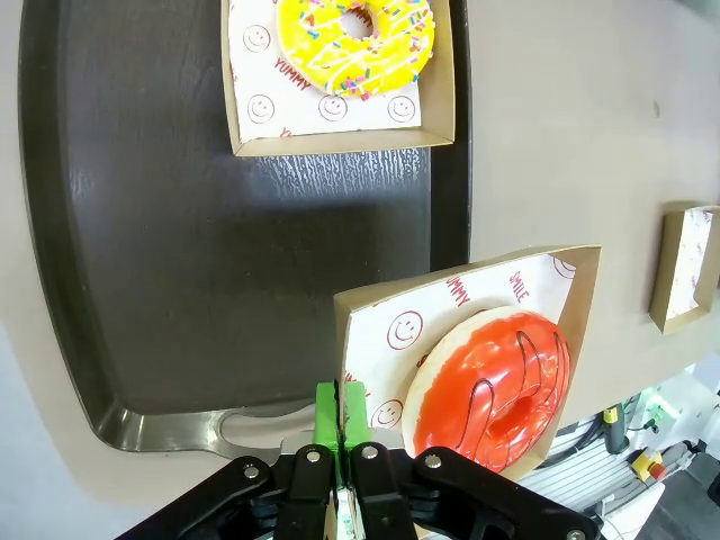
<question>How do the point at <111, 408> and the red donut near <500, 389> compare, which is closer to the camera? Answer in JSON.</question>
<answer>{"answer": "red donut near <500, 389>"}</answer>
<question>How far into the scene is the point at <636, 447>, counting from the camera (centimetres)? A rough figure will do. Answer in JSON.</question>
<answer>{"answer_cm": 71}</answer>
<question>what is distance of the point at <306, 257> to the camera
Report lengths in centimetres. A rough figure will do. Answer in JSON.</question>
<answer>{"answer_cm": 27}</answer>
